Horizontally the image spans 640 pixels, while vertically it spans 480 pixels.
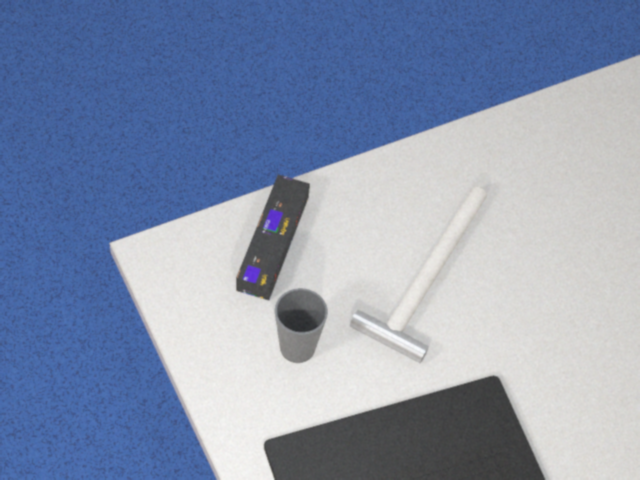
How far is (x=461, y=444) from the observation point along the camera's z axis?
1798mm

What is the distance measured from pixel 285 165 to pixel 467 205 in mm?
1223

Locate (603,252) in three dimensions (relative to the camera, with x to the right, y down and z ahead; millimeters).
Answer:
(412, 18, 1992)

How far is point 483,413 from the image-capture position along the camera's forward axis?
5.986 ft

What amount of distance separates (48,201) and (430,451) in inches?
60.44

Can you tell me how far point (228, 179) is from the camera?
3140 millimetres

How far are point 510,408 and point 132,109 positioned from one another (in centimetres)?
165.4

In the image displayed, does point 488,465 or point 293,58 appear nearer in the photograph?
point 488,465

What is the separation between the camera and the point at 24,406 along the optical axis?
2.799m

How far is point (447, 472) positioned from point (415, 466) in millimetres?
42

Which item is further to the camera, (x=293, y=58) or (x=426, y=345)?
(x=293, y=58)

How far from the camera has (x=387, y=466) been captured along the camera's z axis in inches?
69.86

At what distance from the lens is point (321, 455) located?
1.777 metres

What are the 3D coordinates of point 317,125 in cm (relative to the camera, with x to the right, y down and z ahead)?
(-0.6, -27.1, 324.1)

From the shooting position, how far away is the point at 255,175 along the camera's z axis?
3151 millimetres

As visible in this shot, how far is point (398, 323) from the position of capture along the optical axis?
187.7cm

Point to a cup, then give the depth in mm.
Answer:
(300, 318), 1858 mm

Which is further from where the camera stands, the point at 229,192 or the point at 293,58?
the point at 293,58
